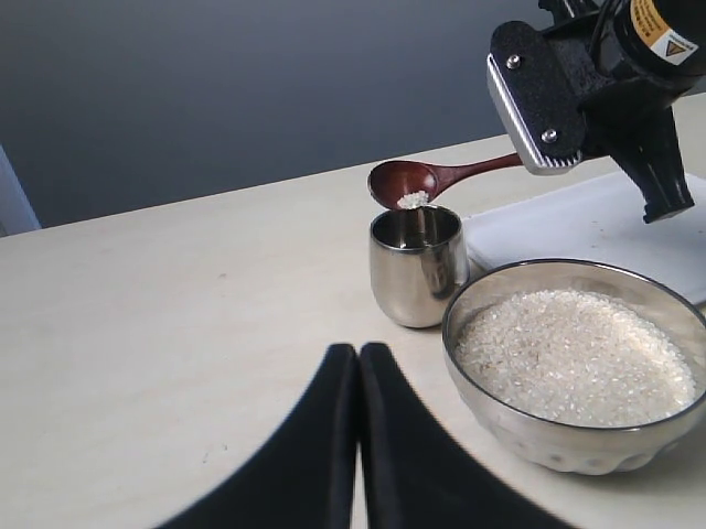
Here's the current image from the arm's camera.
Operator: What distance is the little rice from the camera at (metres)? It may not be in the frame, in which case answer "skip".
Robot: About 0.439 m
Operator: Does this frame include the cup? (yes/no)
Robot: Yes
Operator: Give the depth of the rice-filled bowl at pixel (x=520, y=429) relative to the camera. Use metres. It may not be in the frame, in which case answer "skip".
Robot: About 0.277 m
